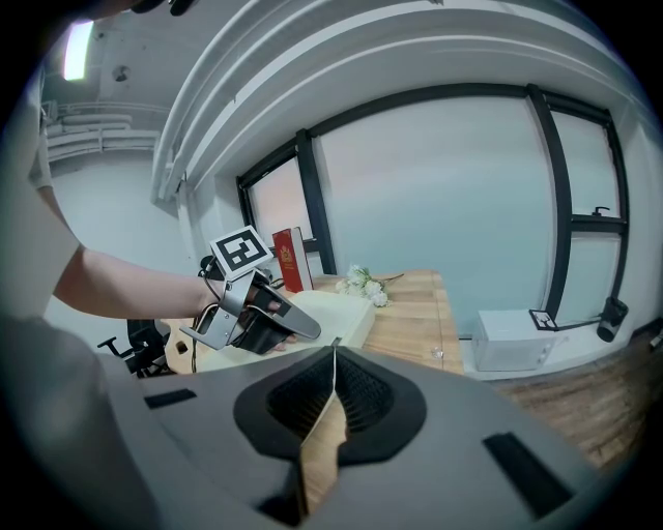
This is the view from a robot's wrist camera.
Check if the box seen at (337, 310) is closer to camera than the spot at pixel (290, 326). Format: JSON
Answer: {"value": false}
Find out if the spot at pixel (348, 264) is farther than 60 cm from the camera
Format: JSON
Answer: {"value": true}
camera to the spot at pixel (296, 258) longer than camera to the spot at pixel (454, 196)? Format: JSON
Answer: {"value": false}
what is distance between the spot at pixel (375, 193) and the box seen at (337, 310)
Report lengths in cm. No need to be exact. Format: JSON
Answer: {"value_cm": 89}
